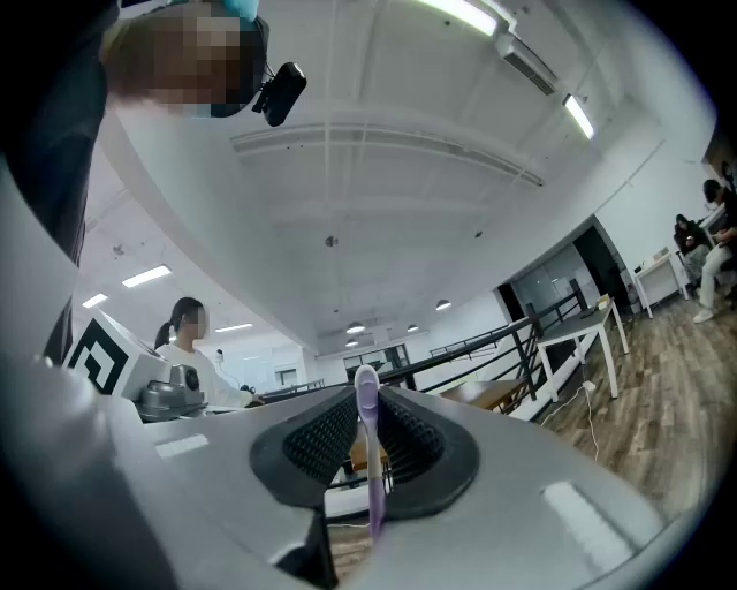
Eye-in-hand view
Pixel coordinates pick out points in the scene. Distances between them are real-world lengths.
Operator: The point at (460,236) to the point at (241,231), how far?
Robot: Around 15.4 ft.
Operator: Which one is closer up, the point at (301,193) or the point at (241,231)?
Robot: The point at (241,231).
Operator: What's the depth of the point at (374,264) in this frame?
Robot: Around 14.4 ft.
Operator: The point at (387,190) or the point at (438,240): which one is nearer the camera?
Robot: The point at (387,190).
Operator: how far apart the point at (387,190) and the point at (438,240)
Robot: Around 6.9 ft.
Operator: am i right that the point at (460,236) is further from camera than the point at (405,341)
(Y/N)
Robot: N.
Operator: Estimate, in the real 3D scene, the distance from the point at (301,193) to the point at (374,264).
Robot: Around 8.3 ft.
